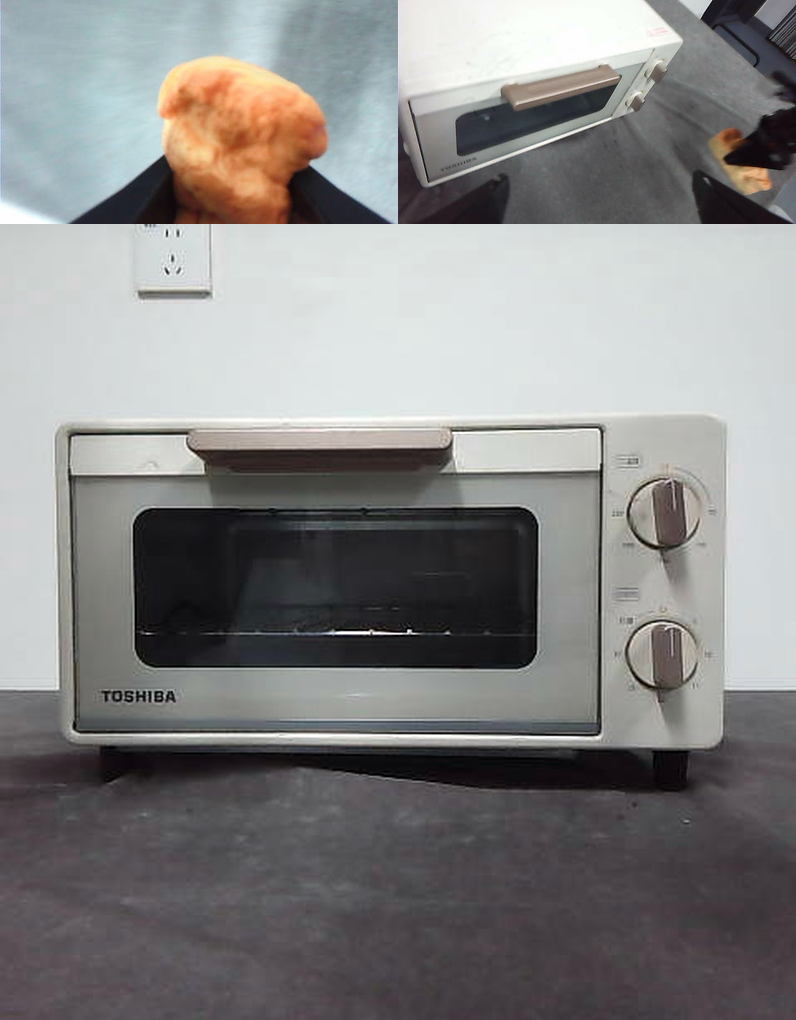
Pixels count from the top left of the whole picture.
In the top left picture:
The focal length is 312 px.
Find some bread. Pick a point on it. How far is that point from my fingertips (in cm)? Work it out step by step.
Where the fingertips would meet: pixel (230, 151), depth ≈ 12.3 cm
Bread: pixel (240, 143), depth ≈ 8.1 cm
Forward = object depth - fingertip depth = 8.1 - 12.3 = -4.2 cm
Right of the fingertips ≈ 0.2 cm
Down from the fingertips ≈ -1.2 cm
Distance = sqrt(forward^2 + right^2 + down^2) = sqrt((-4.2)^2 + 0.2^2 + (-1.2)^2) = 4.4 cm
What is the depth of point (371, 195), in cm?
20.0
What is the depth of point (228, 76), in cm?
8.8
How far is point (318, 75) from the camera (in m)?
0.203
